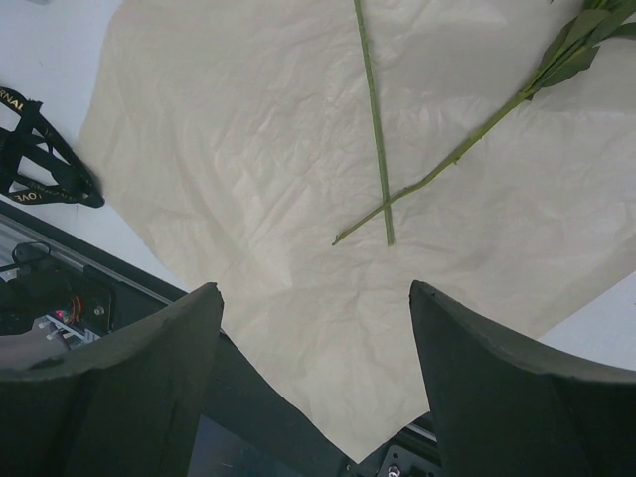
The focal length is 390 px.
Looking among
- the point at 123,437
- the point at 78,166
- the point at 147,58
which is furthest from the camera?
the point at 78,166

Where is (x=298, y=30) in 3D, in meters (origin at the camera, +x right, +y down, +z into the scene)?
(-0.019, -0.197, 0.355)

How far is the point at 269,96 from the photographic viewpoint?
380 mm

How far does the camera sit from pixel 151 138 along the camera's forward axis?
1.466 feet

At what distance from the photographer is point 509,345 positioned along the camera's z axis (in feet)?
0.278

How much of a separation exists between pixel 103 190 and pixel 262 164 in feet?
0.802

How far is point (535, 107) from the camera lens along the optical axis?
0.973 feet

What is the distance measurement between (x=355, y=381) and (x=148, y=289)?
0.299 m

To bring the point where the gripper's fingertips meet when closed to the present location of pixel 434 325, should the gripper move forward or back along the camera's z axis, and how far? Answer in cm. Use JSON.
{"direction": "back", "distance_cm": 3.2}

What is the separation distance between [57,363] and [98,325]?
56.0 cm

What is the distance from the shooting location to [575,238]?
308 millimetres

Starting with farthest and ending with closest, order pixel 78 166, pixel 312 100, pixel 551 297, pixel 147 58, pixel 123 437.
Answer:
1. pixel 78 166
2. pixel 147 58
3. pixel 312 100
4. pixel 551 297
5. pixel 123 437

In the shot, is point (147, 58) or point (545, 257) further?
point (147, 58)

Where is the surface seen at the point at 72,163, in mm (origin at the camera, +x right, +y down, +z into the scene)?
(-322, -105, 500)

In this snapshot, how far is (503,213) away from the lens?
32.5 cm

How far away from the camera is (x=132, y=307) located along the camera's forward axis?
0.532 meters

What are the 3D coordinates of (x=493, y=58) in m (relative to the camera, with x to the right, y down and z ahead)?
(0.136, -0.145, 0.300)

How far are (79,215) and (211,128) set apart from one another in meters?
0.263

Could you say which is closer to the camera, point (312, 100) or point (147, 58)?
point (312, 100)

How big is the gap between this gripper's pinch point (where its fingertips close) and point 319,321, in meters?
0.276

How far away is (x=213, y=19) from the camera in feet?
1.262

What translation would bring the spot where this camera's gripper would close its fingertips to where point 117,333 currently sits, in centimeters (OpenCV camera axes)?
(-4.8, 0.4, -5.6)

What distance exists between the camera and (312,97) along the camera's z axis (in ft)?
1.193

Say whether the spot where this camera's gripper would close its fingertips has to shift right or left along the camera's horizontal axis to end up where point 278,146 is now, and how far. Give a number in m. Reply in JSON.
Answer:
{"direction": "left", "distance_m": 0.039}

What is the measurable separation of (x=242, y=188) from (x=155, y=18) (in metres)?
0.203

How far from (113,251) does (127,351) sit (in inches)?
19.86

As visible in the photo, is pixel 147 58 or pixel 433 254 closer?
pixel 433 254
